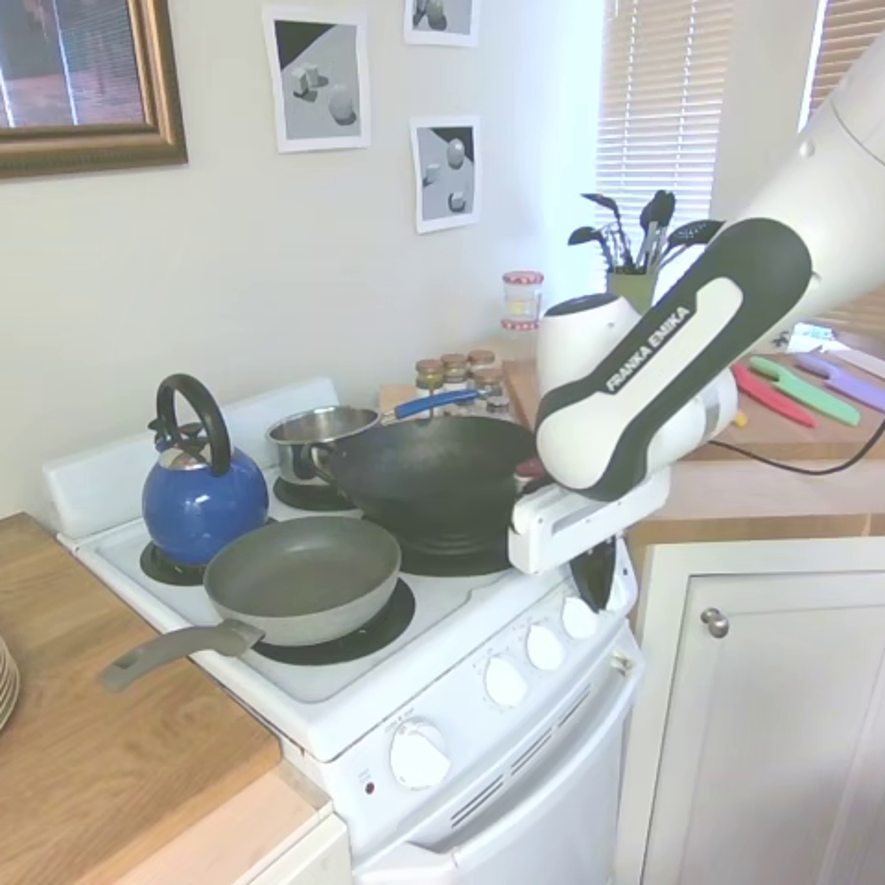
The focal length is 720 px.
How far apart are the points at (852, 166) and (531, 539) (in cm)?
39.7
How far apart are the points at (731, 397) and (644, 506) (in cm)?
20.4
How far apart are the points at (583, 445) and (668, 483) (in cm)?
27.6
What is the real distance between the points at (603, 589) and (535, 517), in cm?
16.0
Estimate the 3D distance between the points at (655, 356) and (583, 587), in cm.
37.3
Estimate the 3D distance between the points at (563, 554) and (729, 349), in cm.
31.8
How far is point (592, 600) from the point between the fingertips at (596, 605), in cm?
2.0
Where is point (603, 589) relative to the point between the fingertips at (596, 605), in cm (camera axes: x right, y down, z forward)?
0.1, -2.2, -2.0
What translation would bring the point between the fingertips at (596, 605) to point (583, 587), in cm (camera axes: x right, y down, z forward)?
-1.8, -2.3, -1.2
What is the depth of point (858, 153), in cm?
38.9
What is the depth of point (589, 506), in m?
0.721
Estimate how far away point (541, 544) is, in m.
0.699
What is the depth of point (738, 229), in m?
0.431
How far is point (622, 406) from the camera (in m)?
0.517
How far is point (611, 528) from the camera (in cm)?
74.3
